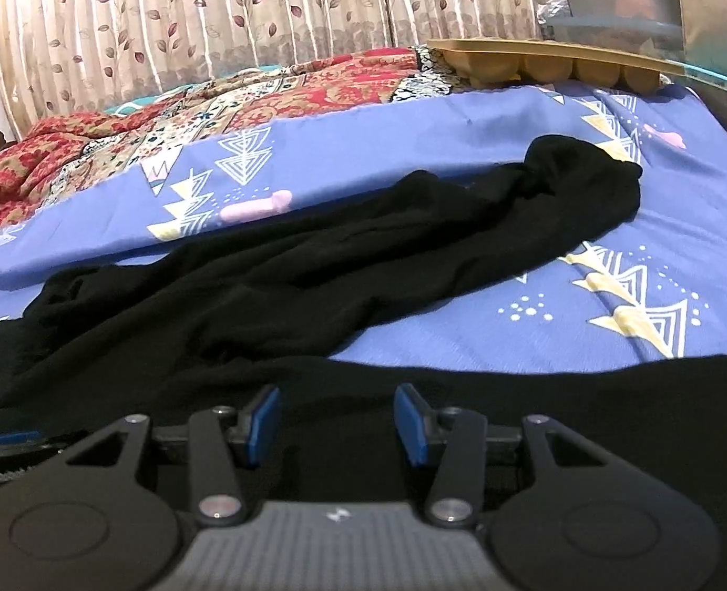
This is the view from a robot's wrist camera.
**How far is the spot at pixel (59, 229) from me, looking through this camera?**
Roughly 46.8 cm from the viewpoint.

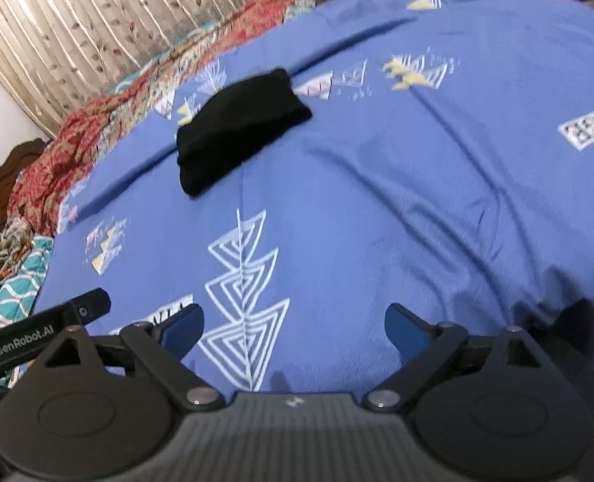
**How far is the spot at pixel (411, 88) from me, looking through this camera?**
Roughly 30.7 cm from the viewpoint.

